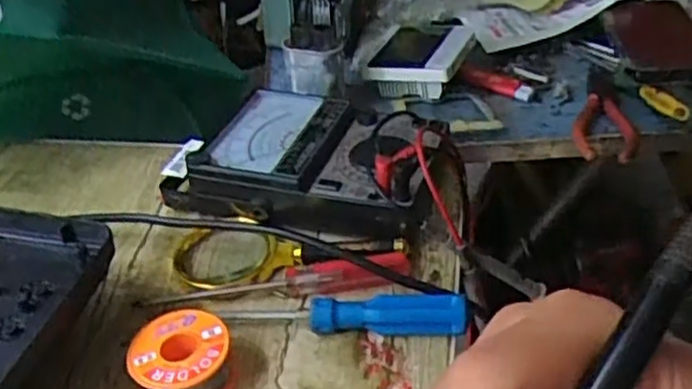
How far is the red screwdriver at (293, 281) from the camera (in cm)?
44.2
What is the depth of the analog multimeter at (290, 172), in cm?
52.1
